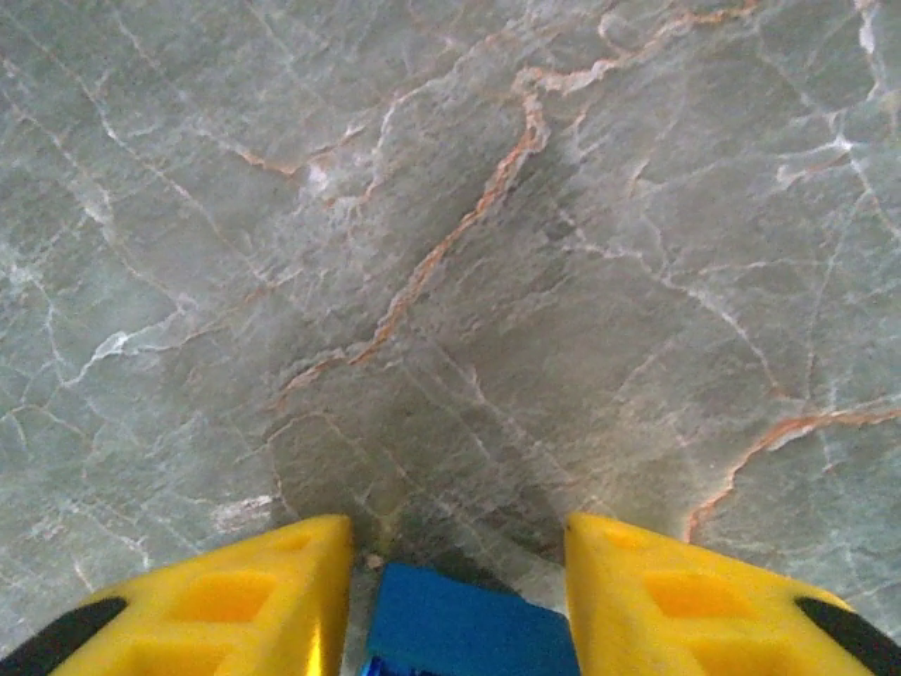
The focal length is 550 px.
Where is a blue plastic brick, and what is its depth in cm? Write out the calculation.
Position in the image: (439, 626)
Opposite edges: (373, 619), (566, 619)
Apparent size = 566 - 373 = 193 px
Physical size ~ 3.0 cm
Depth = focal length * physical size / apparent size = 550 * 3.0 / 193 = 8.5 cm
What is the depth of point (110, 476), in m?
0.094
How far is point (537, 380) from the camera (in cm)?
8.7
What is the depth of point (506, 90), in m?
0.079
